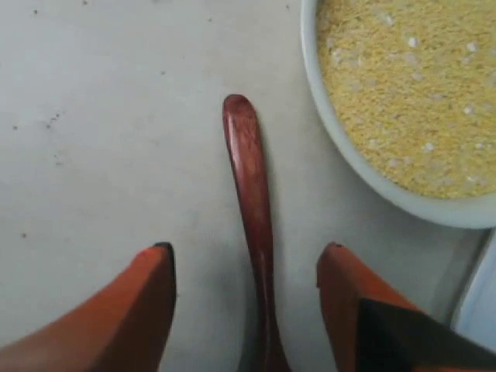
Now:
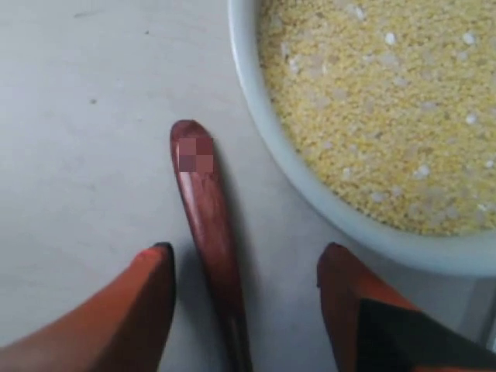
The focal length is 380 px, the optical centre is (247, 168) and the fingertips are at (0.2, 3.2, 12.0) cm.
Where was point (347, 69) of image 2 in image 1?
[377, 63]
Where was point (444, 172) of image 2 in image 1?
[444, 149]
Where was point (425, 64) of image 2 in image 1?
[437, 64]
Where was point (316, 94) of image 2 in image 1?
[352, 80]
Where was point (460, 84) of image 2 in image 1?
[462, 83]
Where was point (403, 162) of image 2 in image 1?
[414, 138]
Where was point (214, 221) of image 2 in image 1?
[255, 178]
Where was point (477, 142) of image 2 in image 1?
[471, 128]
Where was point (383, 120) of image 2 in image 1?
[401, 105]
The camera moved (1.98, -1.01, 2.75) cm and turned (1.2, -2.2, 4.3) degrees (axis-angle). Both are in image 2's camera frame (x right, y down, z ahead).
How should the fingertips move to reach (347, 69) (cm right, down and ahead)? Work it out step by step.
Same point in image 1: (377, 63)
Lens distortion: small
Without the rotation = (377, 63) rotated by (-1.2, 2.2, -4.3) degrees = (385, 60)
Disparity in x = 385 - 347 = 38 px
Pixels from centre = 385 - 247 = 138 px
Depth = (focal length * move right - pixels from centre * move ahead) / disparity = (380 * 1.98 - 138 * 2.75) / 38 = (752.4 - 379.5) / 38 = 372.9 / 38 = 9.8 cm
Right of the camera = (x - centre x) * depth / focal length = (347 - 247) * 9.8 / 380 = 2.6 cm
Down from the camera = (y - centre y) * depth / focal length = (69 - 168) * 9.8 / 380 = -2.6 cm
Offset = (right, down, depth) - fingertips = (2.6, -2.6, 9.8) - (0.2, 3.2, 12.0) = (2.4, -5.8, -2.2) cm
If I closed now, would that point be between the fingertips? no
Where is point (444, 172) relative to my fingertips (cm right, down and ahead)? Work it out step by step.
Same point in image 1: (444, 149)
Lens distortion: small
Without the rotation = (444, 149) rotated by (-1.2, 2.2, -4.3) degrees = (461, 141)
Disparity in y = 141 - 172 = -31 px
Pixels from centre = 141 - 168 = -27 px
Depth = (focal length * move down - pixels from centre * move ahead) / disparity = (380 * (-1.01) - (-27) * 2.75) / (-31) = (-383.8 - (-74.25)) / (-31) = -309.55 / (-31) = 10.0 cm
Right of the camera = (x - centre x) * depth / focal length = (444 - 247) * 10.0 / 380 = 5.2 cm
Down from the camera = (y - centre y) * depth / focal length = (172 - 168) * 10.0 / 380 = 0.1 cm
Offset = (right, down, depth) - fingertips = (5.2, 0.1, 10.0) - (0.2, 3.2, 12.0) = (5.0, -3.1, -2.0) cm
If I closed now, would that point be between the fingertips? no
